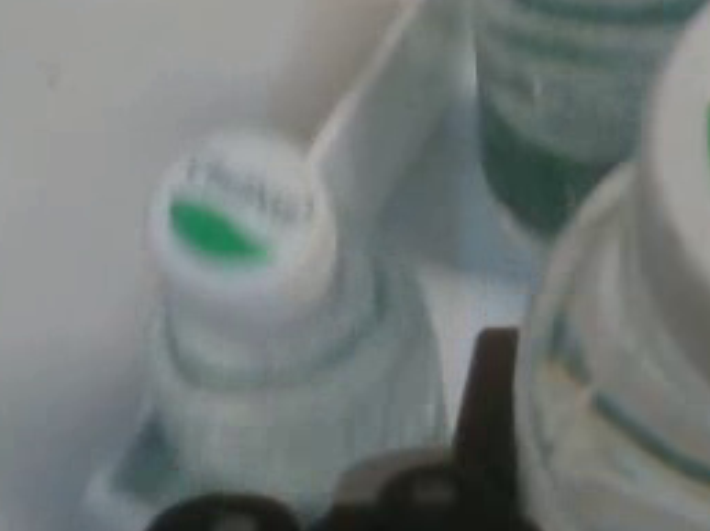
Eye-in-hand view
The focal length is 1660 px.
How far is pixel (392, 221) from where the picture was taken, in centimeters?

48.2 cm.

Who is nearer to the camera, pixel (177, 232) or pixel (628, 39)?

Pixel (177, 232).

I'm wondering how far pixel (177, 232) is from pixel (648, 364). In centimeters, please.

16.2 cm.

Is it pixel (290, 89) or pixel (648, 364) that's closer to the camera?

Pixel (648, 364).

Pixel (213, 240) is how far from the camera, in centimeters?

28.1 cm.

